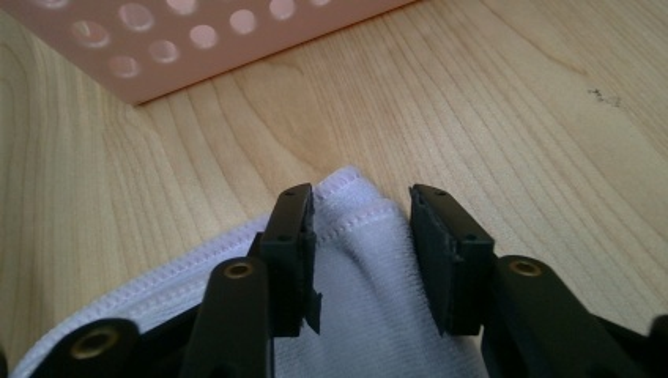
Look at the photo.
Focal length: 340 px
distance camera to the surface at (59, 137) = 5.5 inches
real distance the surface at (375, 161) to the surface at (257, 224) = 1.8 inches
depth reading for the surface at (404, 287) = 3.4 inches
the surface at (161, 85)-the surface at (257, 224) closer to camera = the surface at (257, 224)
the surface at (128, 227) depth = 4.8 inches
